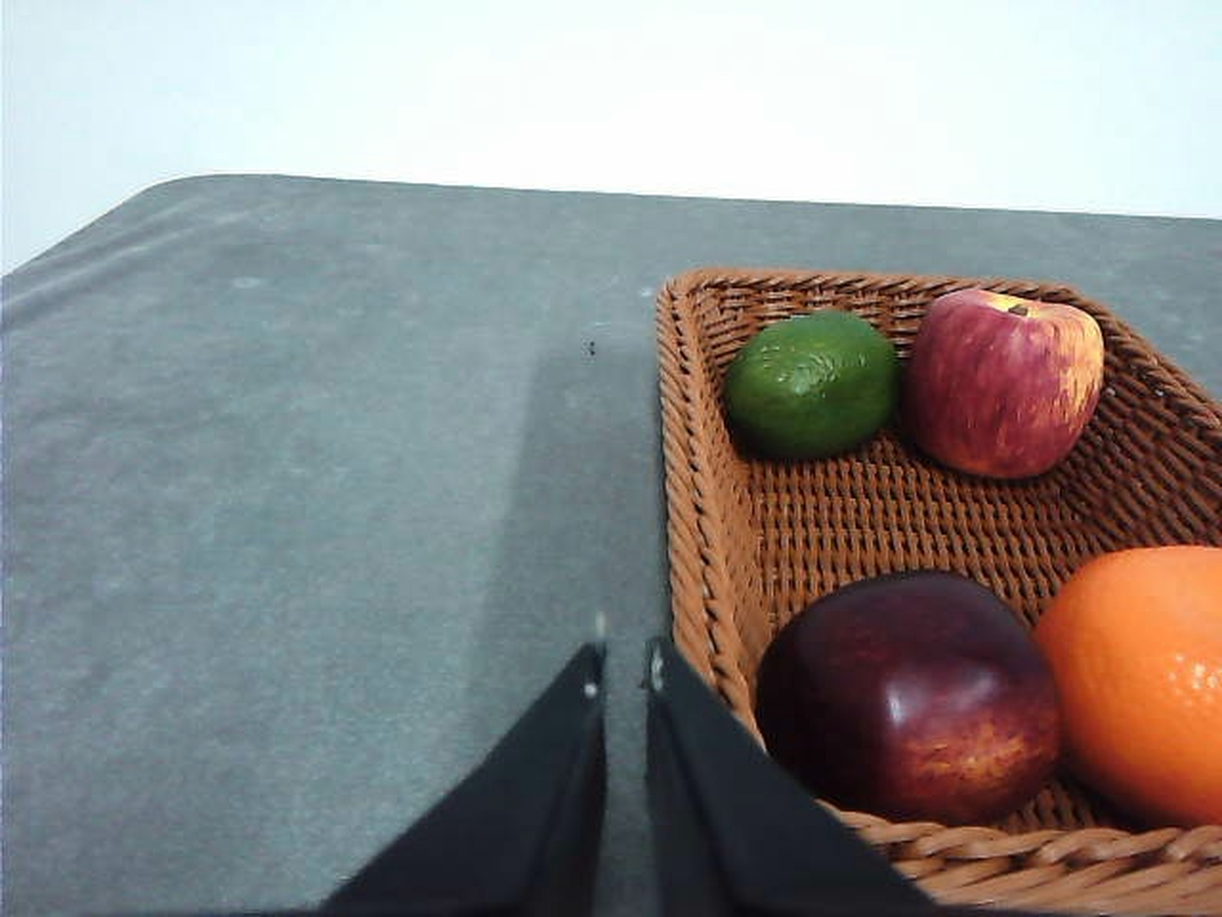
Edge to edge, the green lime-like fruit at pixel (812, 383) spans seven centimetres.
Between the green lime-like fruit at pixel (812, 383) and the dark red fruit at pixel (915, 694), the greater distance from the camera belongs to the green lime-like fruit.
The orange at pixel (1146, 677) lies at a distance from the red apple at pixel (1003, 379) of about fourteen centimetres.
In this photo, of the orange and the red apple, the more distant one is the red apple.
